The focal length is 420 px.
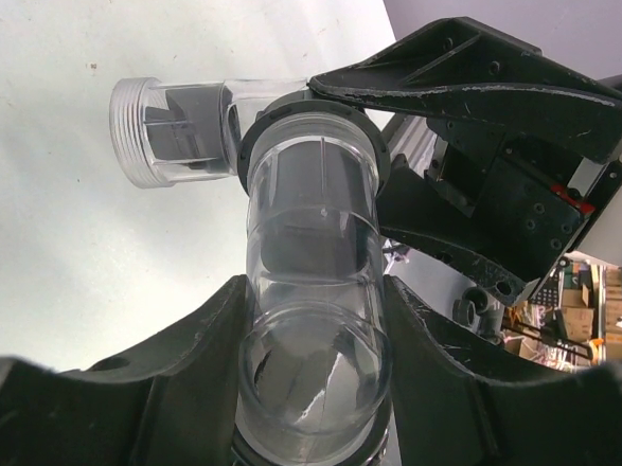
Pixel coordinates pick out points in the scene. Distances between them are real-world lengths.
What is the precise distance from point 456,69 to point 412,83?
1.8 centimetres

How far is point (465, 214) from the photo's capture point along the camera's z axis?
21.4 centimetres

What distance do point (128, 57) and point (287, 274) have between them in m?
0.28

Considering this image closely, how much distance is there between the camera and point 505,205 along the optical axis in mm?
199

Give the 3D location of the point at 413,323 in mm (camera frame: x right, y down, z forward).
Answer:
(24, 21, 97)

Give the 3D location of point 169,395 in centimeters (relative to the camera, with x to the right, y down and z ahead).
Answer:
(-2.2, 2.5, 6.4)

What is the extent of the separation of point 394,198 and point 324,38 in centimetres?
39.8

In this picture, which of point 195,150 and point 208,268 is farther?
point 208,268

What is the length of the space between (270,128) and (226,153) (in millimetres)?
38

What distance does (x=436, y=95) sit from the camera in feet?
0.53

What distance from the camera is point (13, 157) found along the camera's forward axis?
0.26 meters

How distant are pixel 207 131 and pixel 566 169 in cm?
16.4

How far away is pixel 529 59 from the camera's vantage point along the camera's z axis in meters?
0.15

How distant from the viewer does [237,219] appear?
405 millimetres

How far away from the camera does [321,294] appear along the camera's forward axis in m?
0.12

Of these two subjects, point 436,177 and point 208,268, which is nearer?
point 436,177

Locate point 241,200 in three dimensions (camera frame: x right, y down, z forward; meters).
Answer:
(-0.068, -0.032, 0.409)

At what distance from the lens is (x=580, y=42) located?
630 millimetres

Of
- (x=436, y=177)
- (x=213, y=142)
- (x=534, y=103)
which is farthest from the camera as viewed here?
(x=436, y=177)

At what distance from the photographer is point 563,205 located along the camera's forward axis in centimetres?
17.9

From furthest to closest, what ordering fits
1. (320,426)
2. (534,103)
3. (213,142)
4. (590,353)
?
(590,353) → (213,142) → (534,103) → (320,426)

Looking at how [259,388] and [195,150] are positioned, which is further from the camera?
[195,150]

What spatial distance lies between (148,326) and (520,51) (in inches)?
11.85
